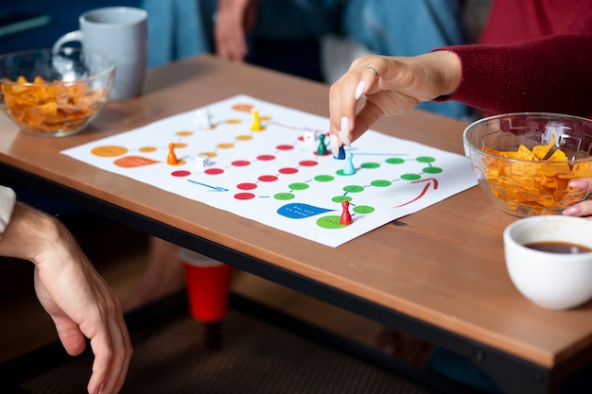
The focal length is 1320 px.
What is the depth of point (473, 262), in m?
1.202
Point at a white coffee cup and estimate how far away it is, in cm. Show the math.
Location: (116, 44)
Edge pixels: (94, 9), (141, 92)
Apparent size = √((141 - 94)² + (92 - 9)²) = 95 px
Real size ≈ 11.9 cm
Depth = focal length × real size / apparent size = 1320 × 11.9 / 95 = 165.3 cm
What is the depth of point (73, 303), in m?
1.267
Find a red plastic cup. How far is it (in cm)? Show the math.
Location: (206, 285)
Edge pixels: (195, 252), (217, 320)
Apparent size = √((217 - 195)² + (320 - 252)²) = 71 px
Real size ≈ 10.2 cm
Depth = focal length × real size / apparent size = 1320 × 10.2 / 71 = 189.6 cm
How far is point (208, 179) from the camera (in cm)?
137.6
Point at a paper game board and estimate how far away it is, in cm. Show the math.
Location: (280, 169)
Edge pixels: (61, 152), (476, 183)
Apparent size = √((476 - 61)² + (183 - 152)²) = 416 px
Real size ≈ 44.2 cm
Depth = focal length × real size / apparent size = 1320 × 44.2 / 416 = 140.3 cm
